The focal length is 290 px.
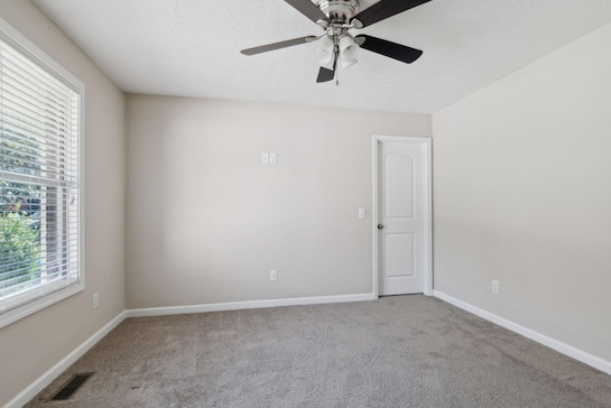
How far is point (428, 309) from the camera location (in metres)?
3.10

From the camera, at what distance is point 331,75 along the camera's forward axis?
7.10 feet

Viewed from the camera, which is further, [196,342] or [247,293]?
[247,293]

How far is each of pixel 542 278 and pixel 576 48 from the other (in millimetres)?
1778

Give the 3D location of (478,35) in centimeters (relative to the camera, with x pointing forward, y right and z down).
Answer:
(207, 124, -120)

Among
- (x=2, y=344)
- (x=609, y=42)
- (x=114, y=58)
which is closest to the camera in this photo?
(x=2, y=344)

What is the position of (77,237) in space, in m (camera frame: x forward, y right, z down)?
(2.26, -1.75, 0.26)

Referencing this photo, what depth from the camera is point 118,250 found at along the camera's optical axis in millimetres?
2919

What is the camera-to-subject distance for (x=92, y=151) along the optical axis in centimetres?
250

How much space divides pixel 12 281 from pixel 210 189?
1772mm

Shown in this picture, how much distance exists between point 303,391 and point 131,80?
3062mm

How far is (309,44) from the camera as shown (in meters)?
2.25

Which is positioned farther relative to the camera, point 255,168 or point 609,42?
point 255,168

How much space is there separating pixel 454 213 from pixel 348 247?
1.31 m

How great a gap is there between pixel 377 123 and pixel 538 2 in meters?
1.94

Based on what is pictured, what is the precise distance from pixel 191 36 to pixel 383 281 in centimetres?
321

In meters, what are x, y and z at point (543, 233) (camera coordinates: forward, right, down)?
(2.30, 1.98, 0.25)

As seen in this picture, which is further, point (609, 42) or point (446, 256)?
point (446, 256)

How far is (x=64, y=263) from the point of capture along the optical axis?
213 cm

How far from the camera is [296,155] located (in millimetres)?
3406

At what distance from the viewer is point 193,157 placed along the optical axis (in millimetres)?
3207

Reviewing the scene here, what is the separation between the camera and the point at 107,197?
8.94 feet

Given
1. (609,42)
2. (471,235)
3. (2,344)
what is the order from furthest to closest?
(471,235) → (609,42) → (2,344)
